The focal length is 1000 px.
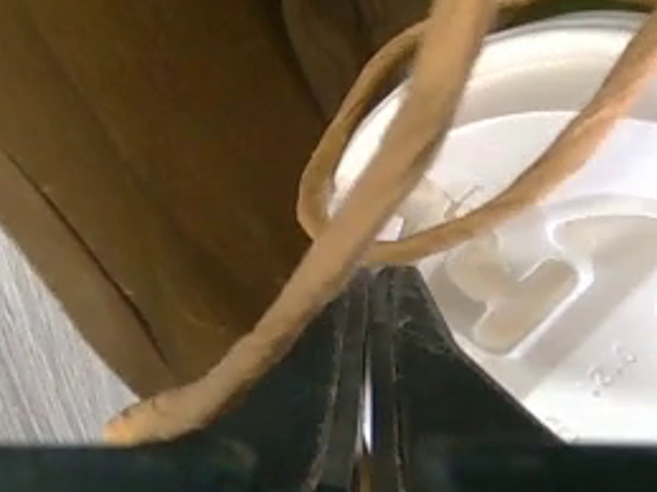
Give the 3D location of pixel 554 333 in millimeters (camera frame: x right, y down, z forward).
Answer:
(34, 13, 151)

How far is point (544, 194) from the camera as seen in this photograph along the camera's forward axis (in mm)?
144

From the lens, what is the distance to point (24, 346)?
16.77 inches

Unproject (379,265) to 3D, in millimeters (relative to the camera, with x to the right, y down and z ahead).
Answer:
(7, 2, 135)

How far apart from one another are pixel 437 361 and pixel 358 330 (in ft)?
0.042

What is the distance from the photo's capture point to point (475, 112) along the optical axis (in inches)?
5.58

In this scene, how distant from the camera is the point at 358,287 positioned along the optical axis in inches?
4.96

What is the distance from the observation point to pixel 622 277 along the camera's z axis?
0.485 ft

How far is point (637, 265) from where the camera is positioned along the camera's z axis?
5.78 inches

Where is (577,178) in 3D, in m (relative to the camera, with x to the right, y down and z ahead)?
(0.036, -0.010, 0.144)

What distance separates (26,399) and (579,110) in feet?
1.150

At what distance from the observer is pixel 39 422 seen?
1.457 feet

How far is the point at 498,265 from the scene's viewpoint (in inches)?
5.88

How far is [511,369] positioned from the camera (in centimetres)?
15.3
